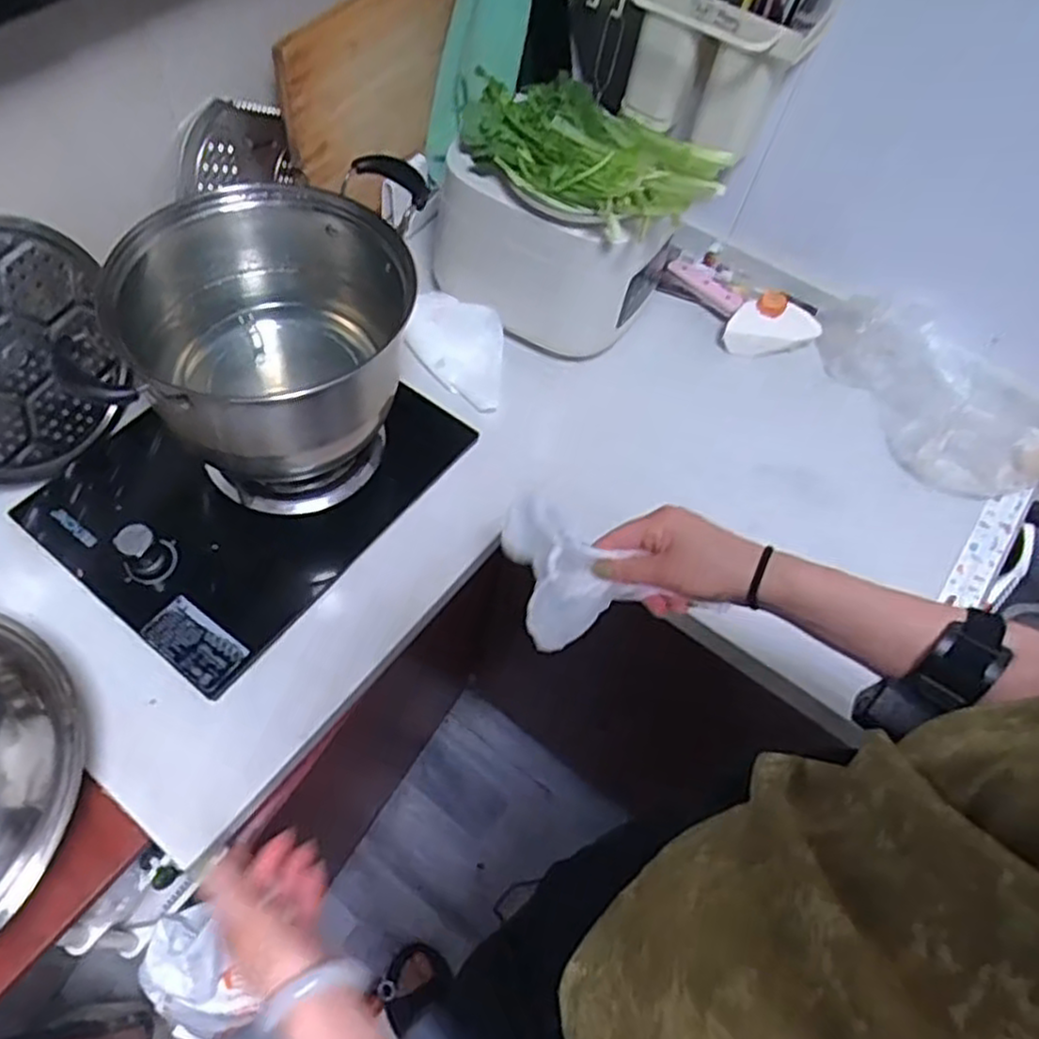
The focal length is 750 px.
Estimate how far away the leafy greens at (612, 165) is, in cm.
83.0
